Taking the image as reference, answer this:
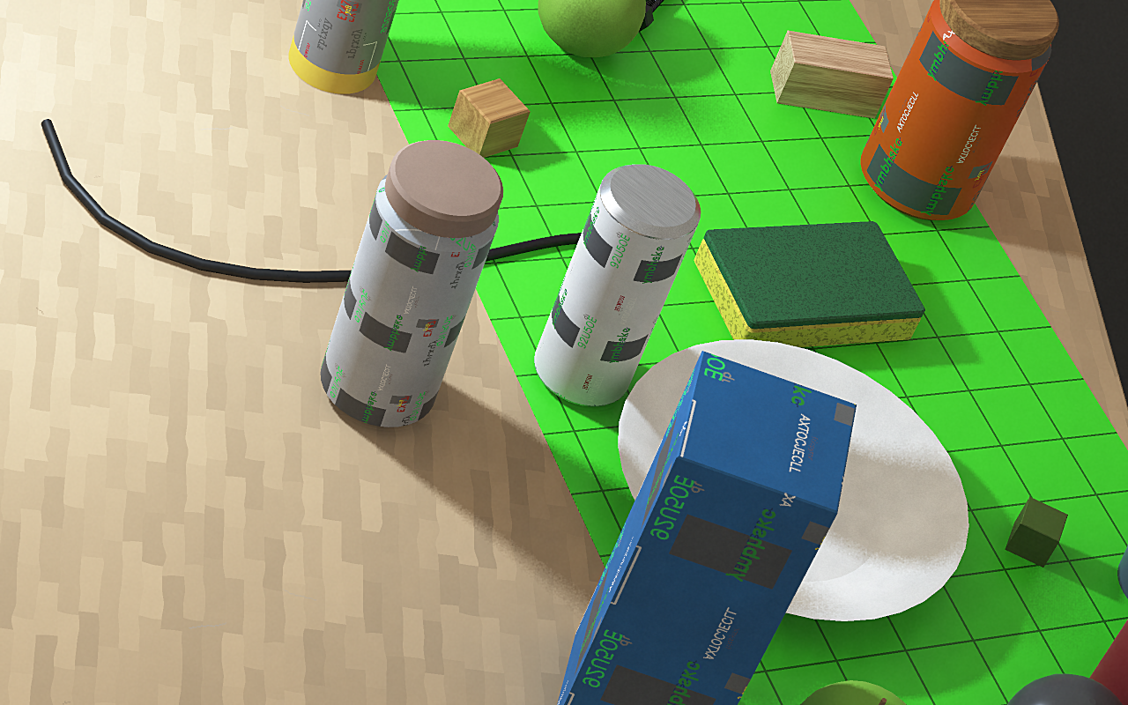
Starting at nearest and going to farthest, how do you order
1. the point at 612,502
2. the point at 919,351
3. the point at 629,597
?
the point at 629,597, the point at 612,502, the point at 919,351

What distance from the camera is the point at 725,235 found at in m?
1.626

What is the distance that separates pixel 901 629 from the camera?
1.489 metres

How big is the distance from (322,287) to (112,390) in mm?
144

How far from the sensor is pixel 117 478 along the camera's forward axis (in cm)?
141.6

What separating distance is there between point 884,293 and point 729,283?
92mm

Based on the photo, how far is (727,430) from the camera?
4.116 ft

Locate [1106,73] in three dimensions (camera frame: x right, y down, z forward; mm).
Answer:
(612, -315, 3284)

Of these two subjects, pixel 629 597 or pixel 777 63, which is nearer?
pixel 629 597

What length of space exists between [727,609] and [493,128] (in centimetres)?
43.4

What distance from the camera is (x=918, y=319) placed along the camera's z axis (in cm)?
163.4

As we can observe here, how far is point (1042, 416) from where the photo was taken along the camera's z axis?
5.356 feet

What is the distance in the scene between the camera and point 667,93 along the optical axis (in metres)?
1.740

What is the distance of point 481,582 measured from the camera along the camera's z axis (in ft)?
4.704

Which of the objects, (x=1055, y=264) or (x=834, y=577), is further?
(x=1055, y=264)

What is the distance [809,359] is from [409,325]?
0.844 ft

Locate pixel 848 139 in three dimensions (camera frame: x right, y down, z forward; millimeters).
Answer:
(172, -129, 1758)
